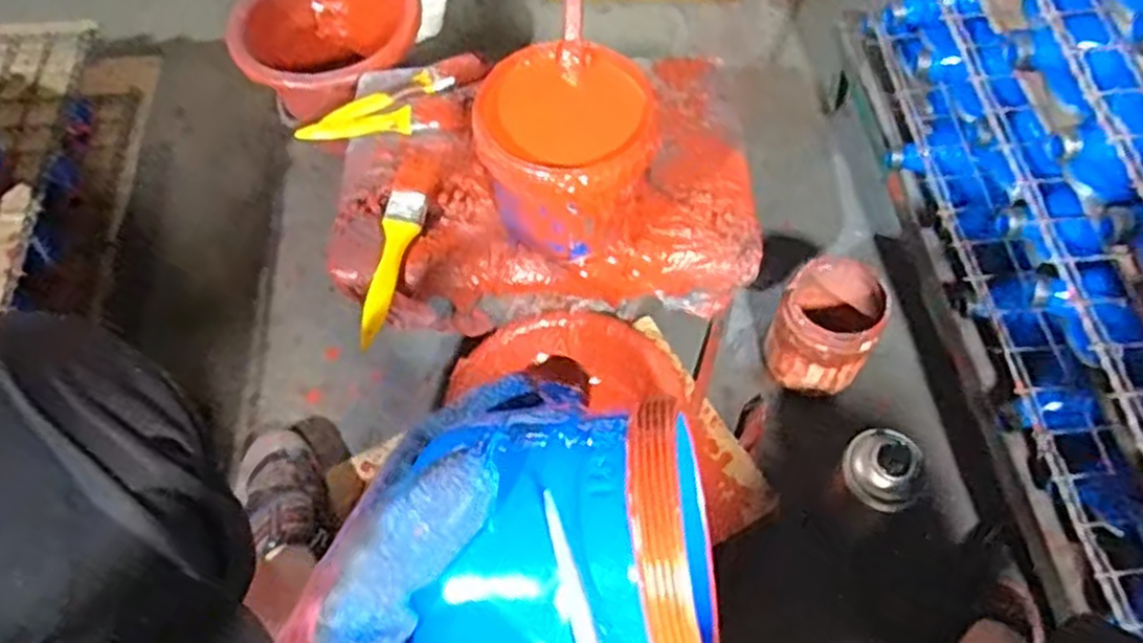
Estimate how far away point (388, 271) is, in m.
0.70
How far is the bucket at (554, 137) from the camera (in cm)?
68.3
